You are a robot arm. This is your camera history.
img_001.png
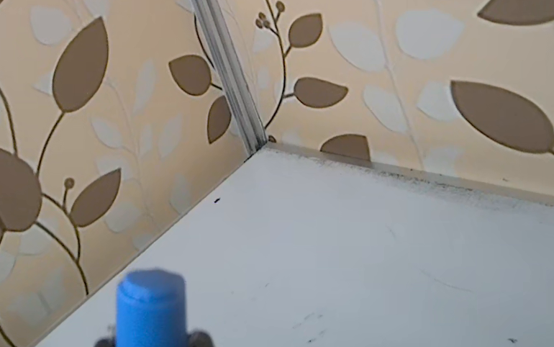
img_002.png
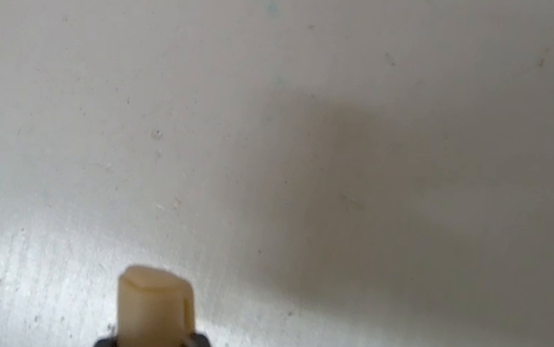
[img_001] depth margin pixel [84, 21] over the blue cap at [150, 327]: 61 cm
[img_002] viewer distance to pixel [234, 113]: 14 cm
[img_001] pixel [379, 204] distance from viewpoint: 71 cm
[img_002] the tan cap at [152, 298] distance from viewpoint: 9 cm
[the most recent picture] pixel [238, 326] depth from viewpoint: 15 cm
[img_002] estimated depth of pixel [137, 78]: 14 cm
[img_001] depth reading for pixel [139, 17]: 77 cm
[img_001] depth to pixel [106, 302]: 69 cm
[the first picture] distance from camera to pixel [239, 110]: 94 cm
